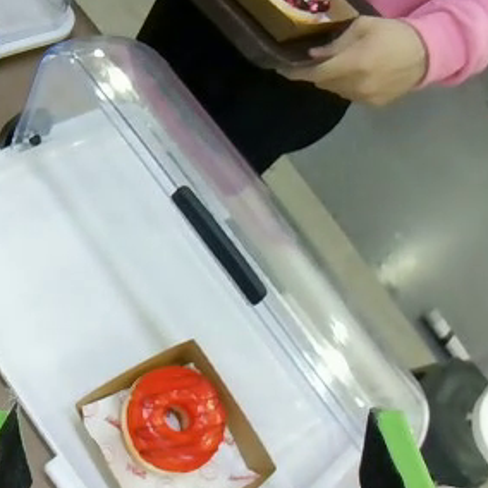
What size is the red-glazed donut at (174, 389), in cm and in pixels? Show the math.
Actual span ≈ 9.1 cm
Edge pixels: (173, 366), (173, 471)
Span in the image = 471 - 366 = 105 px
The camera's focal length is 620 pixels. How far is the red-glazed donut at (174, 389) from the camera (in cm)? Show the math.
Distance = focal length · actual span / span in the image = 620 · 9.1 / 105 = 53.7 cm
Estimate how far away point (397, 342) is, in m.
1.957
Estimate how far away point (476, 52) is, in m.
0.555
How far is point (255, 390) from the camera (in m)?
0.592
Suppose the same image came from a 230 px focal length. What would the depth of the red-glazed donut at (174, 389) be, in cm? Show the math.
Distance = focal length · actual span / span in the image = 230 · 9.1 / 105 = 19.9 cm
